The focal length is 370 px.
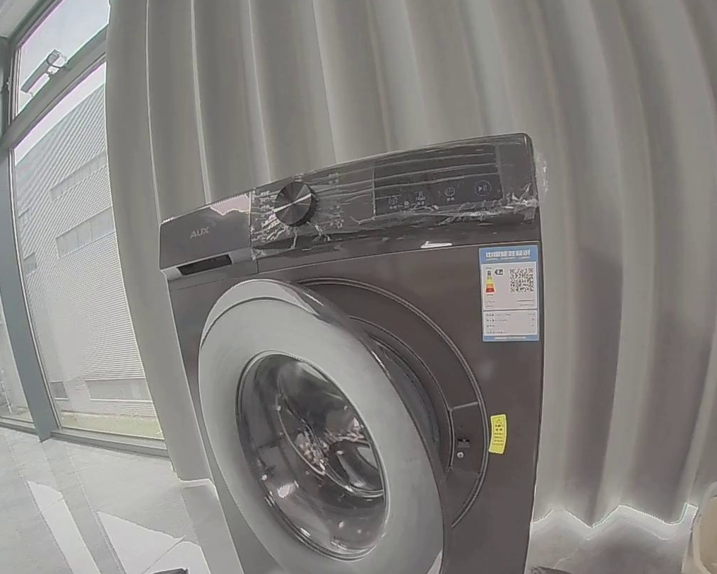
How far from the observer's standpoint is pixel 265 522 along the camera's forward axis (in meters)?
0.533

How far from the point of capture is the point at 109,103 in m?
1.137

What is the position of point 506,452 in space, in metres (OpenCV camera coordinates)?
(0.192, 0.203, 0.412)

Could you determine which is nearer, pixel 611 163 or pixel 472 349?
pixel 472 349

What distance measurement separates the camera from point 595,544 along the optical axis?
663 millimetres

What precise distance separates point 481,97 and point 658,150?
426 millimetres

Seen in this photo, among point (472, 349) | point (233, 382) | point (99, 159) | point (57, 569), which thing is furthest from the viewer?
point (99, 159)

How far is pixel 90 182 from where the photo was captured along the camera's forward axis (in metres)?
1.551

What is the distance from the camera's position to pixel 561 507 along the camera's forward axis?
31.88 inches

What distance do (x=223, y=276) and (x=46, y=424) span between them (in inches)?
99.63

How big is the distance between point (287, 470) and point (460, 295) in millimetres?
412

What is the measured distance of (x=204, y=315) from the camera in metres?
0.582

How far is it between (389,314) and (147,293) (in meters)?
1.040

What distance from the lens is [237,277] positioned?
21.56 inches

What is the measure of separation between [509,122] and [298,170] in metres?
0.528

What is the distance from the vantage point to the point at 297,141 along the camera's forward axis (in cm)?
98.7

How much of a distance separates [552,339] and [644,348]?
0.775 feet

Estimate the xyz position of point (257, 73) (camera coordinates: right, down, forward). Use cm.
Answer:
(-26.7, -59.4, 95.8)

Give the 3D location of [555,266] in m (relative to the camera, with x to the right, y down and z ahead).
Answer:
(0.446, -0.062, 0.791)

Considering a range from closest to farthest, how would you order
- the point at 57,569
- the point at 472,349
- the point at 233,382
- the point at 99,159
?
the point at 472,349
the point at 233,382
the point at 57,569
the point at 99,159

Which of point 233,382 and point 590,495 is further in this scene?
point 590,495

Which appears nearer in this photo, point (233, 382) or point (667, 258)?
point (233, 382)

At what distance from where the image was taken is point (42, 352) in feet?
6.426
